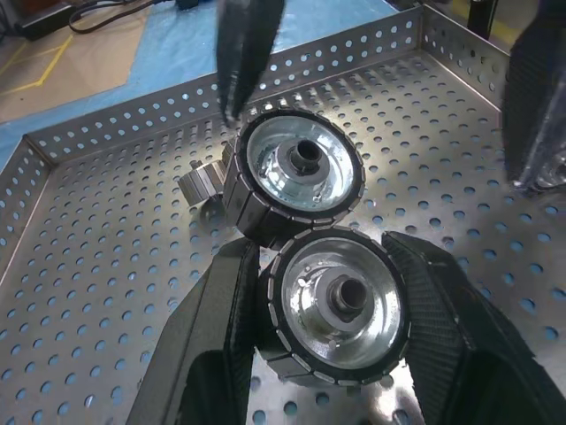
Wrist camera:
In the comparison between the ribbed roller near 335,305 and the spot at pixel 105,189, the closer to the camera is the ribbed roller near 335,305.
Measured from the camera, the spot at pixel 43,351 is 7.9 inches away.
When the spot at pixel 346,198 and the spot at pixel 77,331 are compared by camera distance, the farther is the spot at pixel 77,331.
